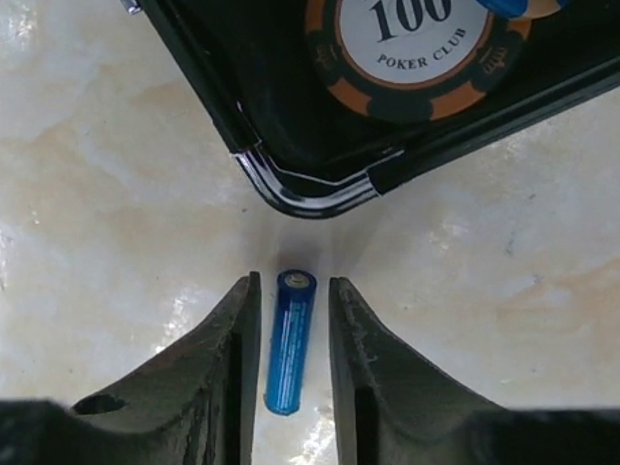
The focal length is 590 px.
### Camera-to-spot at (x=604, y=360) range? Report lengths in cm.
approx. 16 centimeters

### How far is the spot at (x=210, y=378) from me, looking through this camera? Report lengths in cm.
approx. 9 centimeters

### what is distance of the spot at (x=192, y=333) to the camera
Report lengths in cm.
approx. 10 centimeters

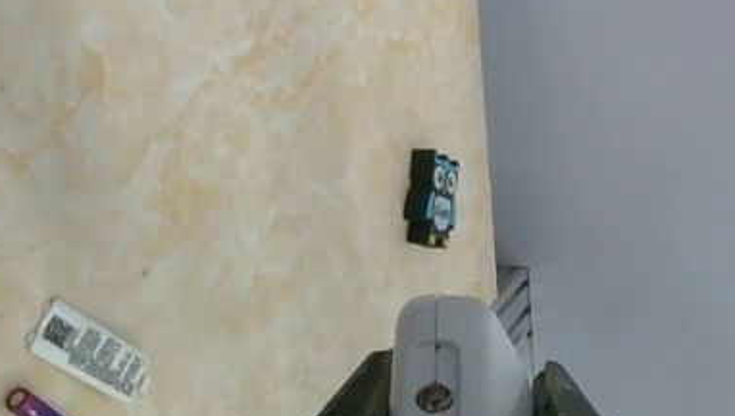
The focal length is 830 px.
### Camera-to-spot at (x=389, y=266) range? Report lengths in cm.
approx. 60 centimeters

### How far is the spot at (x=514, y=47) from me, looking through this camera? Report lengths in cm.
approx. 77 centimeters

### what is distance of the spot at (x=576, y=141) to the camera
Report lengths in cm.
approx. 77 centimeters

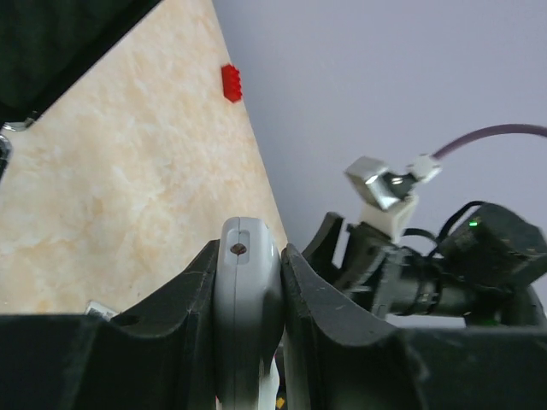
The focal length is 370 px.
### Camera-to-spot at (x=479, y=179) range? Report lengths in cm.
approx. 68 centimeters

### How far is the spot at (x=495, y=205) from me, looking through this camera? Report lengths in cm.
approx. 32 centimeters

### what is distance of the spot at (x=209, y=90) to the camera
Report lengths in cm.
approx. 63 centimeters

